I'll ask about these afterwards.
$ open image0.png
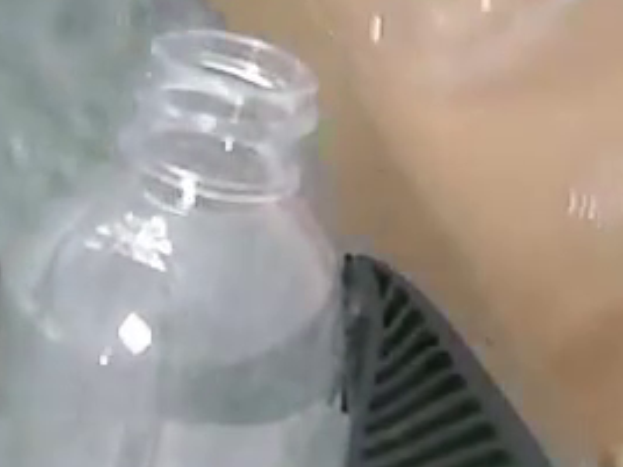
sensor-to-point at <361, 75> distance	213 mm
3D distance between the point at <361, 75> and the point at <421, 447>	120 mm
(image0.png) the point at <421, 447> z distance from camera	104 mm
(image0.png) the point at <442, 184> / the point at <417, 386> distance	164 mm
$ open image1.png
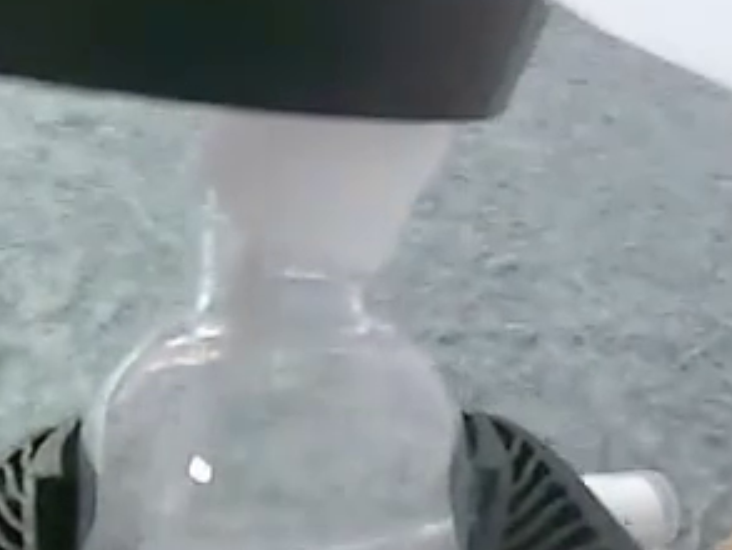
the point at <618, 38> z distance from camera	515 mm
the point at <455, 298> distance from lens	344 mm
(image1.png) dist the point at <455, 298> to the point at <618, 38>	225 mm
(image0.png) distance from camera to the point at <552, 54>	290 mm
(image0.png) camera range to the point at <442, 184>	274 mm
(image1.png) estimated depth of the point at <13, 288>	317 mm
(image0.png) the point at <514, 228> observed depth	280 mm
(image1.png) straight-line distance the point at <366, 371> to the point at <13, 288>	222 mm
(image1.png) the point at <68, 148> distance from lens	378 mm
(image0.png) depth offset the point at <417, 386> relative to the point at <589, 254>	-173 mm
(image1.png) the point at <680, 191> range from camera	414 mm
